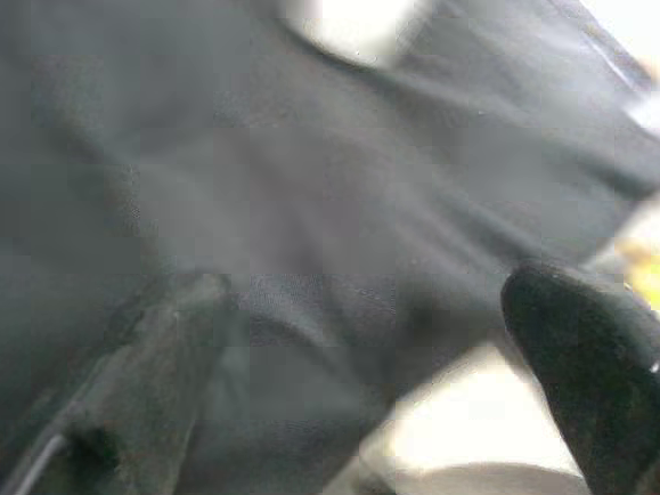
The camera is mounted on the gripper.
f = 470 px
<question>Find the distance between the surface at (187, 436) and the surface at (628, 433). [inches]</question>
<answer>2.7 inches</answer>
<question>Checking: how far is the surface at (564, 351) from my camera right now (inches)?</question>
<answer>3.1 inches</answer>
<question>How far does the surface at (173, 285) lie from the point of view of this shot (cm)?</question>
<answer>8.1 centimetres</answer>
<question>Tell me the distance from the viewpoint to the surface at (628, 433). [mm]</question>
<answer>63 millimetres</answer>
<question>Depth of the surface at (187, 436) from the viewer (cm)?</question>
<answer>8.0 centimetres</answer>
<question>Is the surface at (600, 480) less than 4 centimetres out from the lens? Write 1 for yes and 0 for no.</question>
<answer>0</answer>
